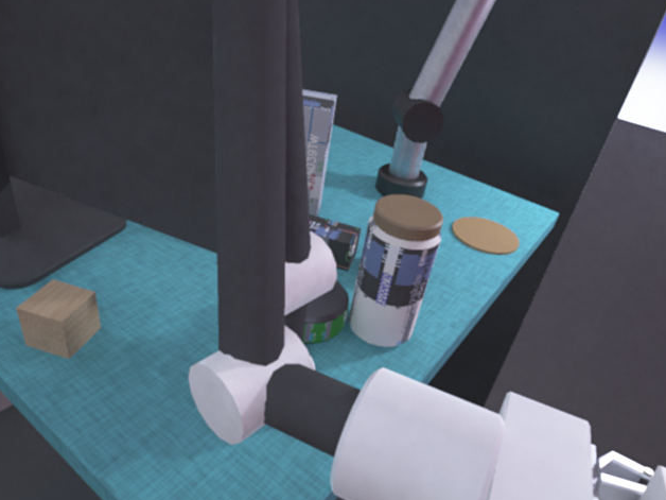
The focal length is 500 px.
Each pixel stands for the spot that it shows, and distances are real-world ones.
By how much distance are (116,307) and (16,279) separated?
0.102 metres

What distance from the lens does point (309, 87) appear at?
117.5 cm

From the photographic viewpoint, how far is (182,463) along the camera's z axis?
0.372 m

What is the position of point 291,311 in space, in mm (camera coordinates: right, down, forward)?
(-30, 43, 352)

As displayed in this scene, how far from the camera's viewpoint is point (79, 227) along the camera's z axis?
58.7 centimetres

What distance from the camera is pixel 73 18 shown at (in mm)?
410

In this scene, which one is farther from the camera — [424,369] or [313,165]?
[313,165]

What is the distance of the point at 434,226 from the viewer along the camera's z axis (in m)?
0.434

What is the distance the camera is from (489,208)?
2.658 feet

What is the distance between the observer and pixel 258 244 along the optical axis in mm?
275

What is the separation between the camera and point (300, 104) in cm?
31.2

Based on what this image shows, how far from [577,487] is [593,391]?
1.441 meters

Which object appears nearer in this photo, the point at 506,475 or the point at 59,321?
the point at 506,475

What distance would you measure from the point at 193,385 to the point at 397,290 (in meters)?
0.218

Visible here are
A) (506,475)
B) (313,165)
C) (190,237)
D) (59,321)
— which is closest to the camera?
(506,475)

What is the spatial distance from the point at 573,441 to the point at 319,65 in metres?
1.019

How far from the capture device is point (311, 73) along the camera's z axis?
3.796 ft

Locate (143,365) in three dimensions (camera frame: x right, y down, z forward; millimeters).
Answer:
(-168, 102, 443)

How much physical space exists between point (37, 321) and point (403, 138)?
0.531m

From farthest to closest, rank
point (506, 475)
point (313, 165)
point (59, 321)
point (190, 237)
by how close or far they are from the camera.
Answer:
point (313, 165)
point (190, 237)
point (59, 321)
point (506, 475)

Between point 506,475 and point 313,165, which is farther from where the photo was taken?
point 313,165

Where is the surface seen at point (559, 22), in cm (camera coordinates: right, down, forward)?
(37.4, -37.5, 82.6)

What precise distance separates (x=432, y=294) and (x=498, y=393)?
38.55 inches
